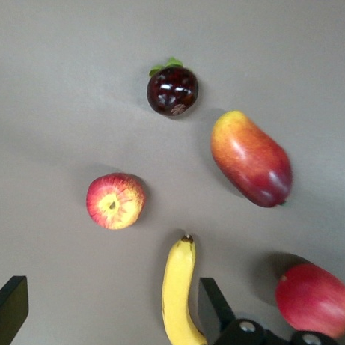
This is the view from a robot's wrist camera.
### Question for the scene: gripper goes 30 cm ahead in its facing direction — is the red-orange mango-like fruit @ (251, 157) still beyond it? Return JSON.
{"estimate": false}

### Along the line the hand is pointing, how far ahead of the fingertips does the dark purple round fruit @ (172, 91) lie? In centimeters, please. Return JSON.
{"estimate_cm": 18.0}

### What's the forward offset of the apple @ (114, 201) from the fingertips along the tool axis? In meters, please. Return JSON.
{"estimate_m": 0.191}

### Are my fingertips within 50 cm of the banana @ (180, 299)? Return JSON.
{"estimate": true}

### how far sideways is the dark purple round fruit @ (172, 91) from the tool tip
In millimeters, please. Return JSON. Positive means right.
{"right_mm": 57}

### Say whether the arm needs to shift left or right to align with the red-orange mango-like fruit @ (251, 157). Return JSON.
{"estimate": "right"}

